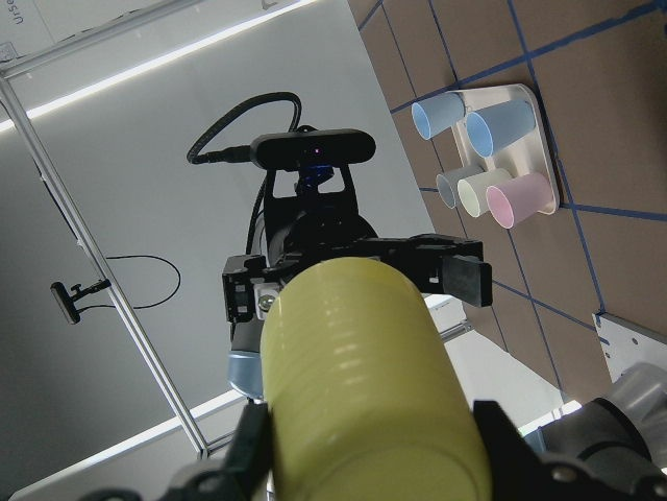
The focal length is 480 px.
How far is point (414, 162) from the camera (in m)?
1.402
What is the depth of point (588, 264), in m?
0.787
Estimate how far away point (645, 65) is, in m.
0.515
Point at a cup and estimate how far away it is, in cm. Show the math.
Location: (496, 125)
Endpoints: (469, 137), (534, 117)
Size in pixels = sqrt((534 - 469)^2 + (137 - 117)^2) = 68 px
Physical size: about 10.2 cm
Depth = focal length * physical size / size in pixels = 480 * 10.2 / 68 = 72.0 cm
